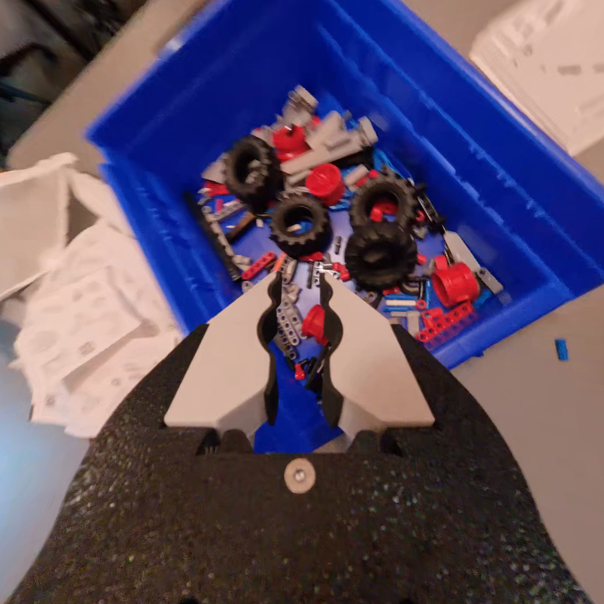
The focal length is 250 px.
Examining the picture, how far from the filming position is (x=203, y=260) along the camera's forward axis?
22.2cm

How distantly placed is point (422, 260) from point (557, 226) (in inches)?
3.37

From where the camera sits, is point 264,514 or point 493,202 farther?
point 493,202

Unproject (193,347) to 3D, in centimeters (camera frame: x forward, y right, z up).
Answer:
(8.5, -3.6, -1.5)

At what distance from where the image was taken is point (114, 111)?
0.630 ft

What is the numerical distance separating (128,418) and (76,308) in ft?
0.79

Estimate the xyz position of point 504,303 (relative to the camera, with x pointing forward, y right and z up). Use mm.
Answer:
(176, 141, -1)

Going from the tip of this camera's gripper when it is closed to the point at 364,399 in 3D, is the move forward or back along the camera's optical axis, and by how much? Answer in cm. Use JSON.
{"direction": "back", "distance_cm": 8.3}

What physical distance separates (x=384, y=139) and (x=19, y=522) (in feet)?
1.81

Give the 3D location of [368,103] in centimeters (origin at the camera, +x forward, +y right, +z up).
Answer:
(21.0, 5.5, 16.5)

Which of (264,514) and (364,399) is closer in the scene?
(264,514)

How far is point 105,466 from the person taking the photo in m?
0.06

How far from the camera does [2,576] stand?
0.28m

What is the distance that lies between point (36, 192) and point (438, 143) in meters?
0.40

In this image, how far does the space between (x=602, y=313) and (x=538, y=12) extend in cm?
25.8

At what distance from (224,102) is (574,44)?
29.3 cm

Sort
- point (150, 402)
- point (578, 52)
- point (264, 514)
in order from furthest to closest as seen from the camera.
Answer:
point (578, 52) > point (150, 402) > point (264, 514)

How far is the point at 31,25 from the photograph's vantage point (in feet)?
5.09

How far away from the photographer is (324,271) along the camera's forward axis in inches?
9.24

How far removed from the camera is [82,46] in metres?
1.26

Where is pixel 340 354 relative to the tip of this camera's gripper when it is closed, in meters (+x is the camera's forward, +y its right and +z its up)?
(-0.070, 0.013, -0.032)

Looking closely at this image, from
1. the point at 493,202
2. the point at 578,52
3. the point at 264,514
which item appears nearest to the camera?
the point at 264,514

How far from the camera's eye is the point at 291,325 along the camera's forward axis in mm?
234

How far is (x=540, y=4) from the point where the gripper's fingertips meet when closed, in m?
0.32

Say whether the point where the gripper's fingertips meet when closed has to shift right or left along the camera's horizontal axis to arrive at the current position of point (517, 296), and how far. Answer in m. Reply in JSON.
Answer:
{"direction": "right", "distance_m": 0.156}

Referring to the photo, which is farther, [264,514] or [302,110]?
[302,110]

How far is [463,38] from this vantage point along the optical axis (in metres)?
0.23
